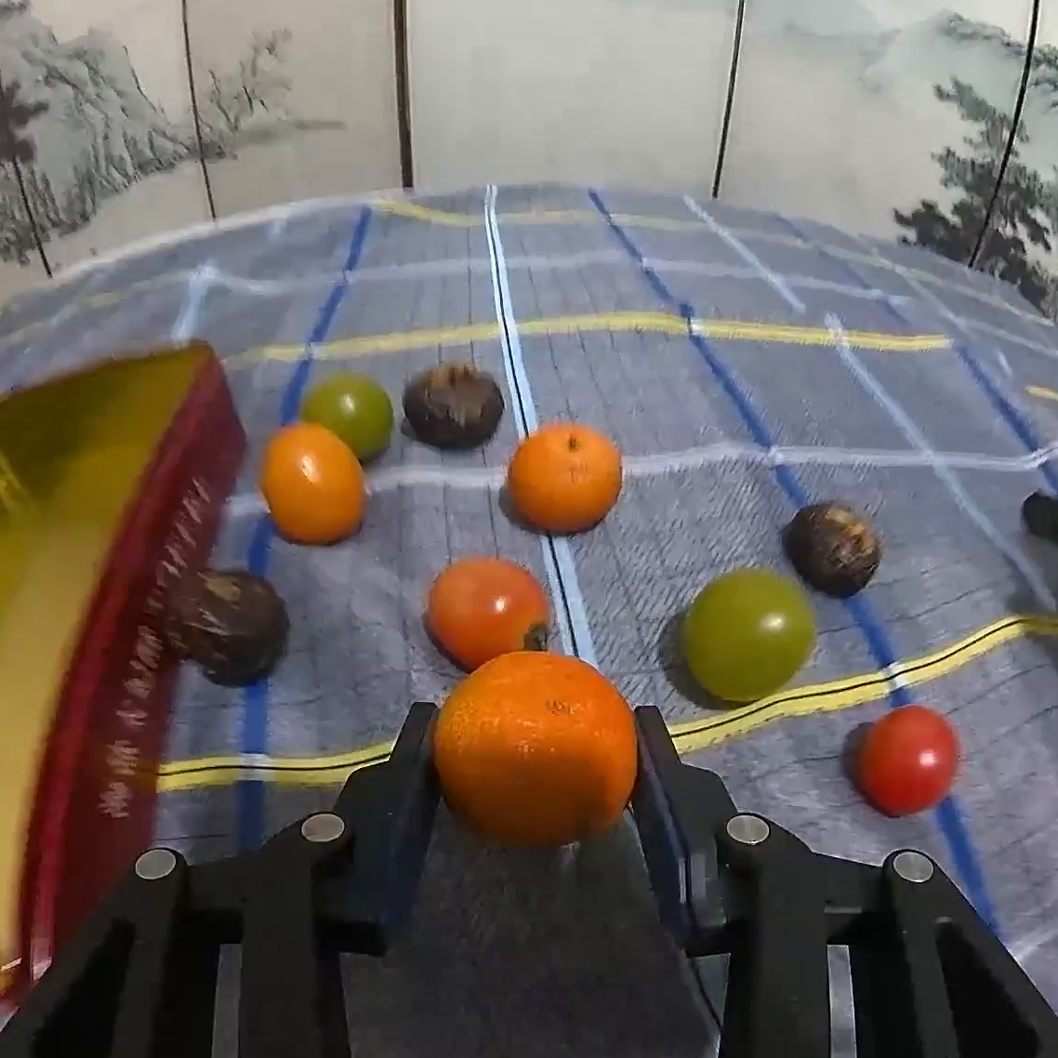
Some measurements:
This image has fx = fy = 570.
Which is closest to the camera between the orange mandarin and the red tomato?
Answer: the orange mandarin
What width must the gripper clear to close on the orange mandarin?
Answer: 37mm
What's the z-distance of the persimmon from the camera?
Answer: 139mm
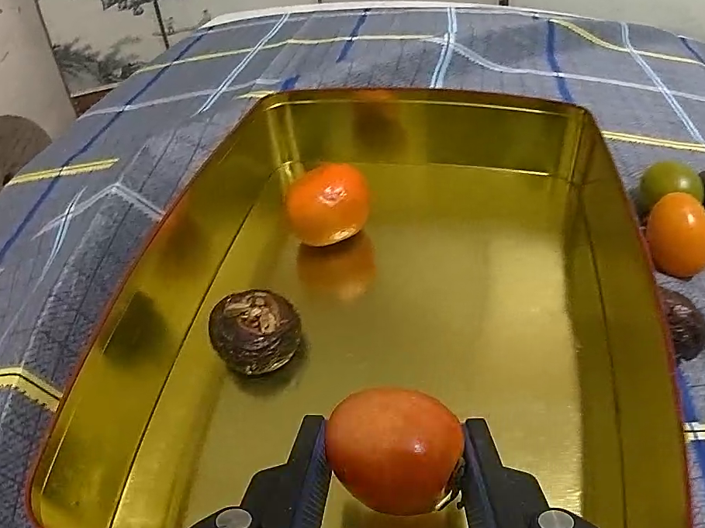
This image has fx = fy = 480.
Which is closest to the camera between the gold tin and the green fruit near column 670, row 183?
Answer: the gold tin
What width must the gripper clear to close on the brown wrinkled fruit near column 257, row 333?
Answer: 34mm
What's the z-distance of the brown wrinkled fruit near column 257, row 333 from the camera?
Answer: 166mm
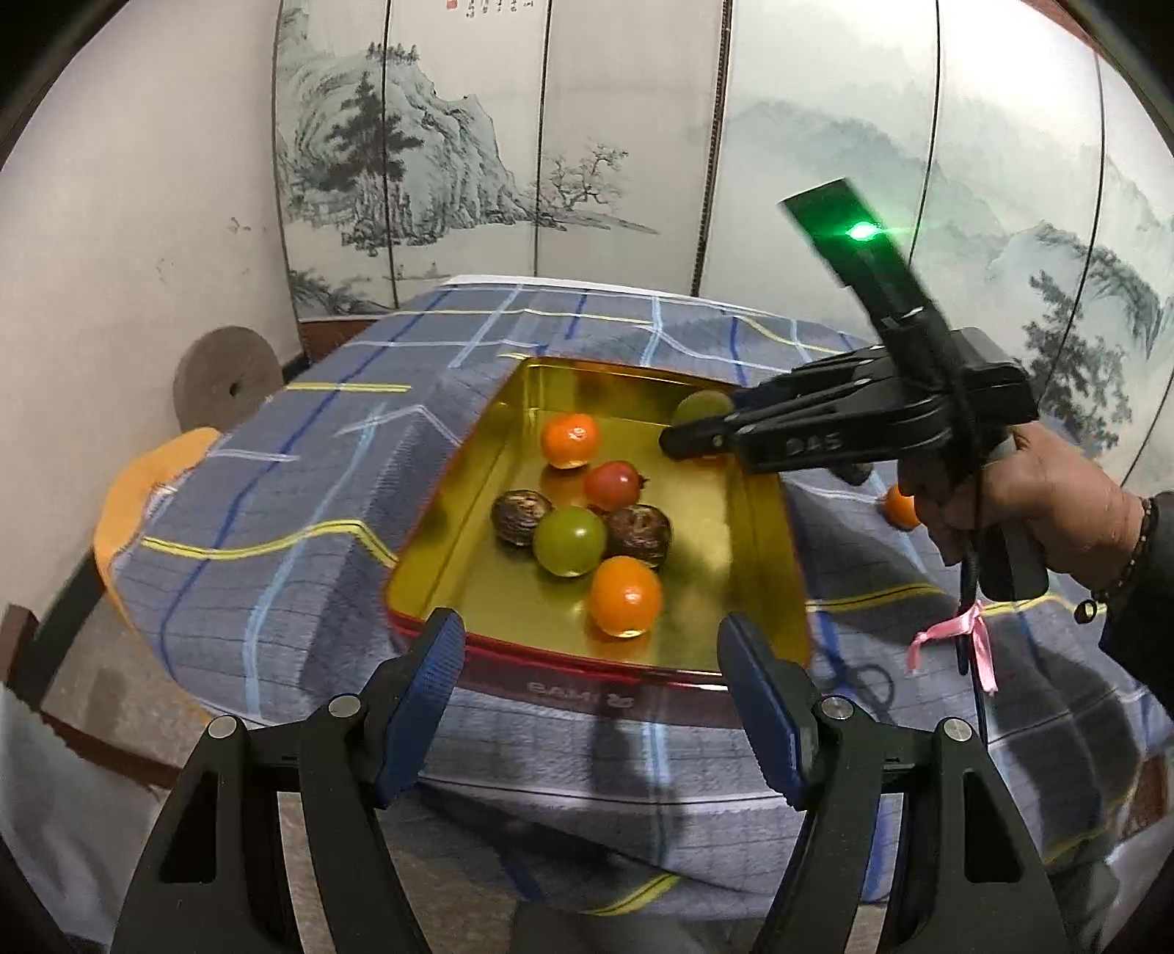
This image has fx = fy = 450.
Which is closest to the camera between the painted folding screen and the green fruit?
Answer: the green fruit
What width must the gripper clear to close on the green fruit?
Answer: 37mm
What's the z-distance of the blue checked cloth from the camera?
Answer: 232mm
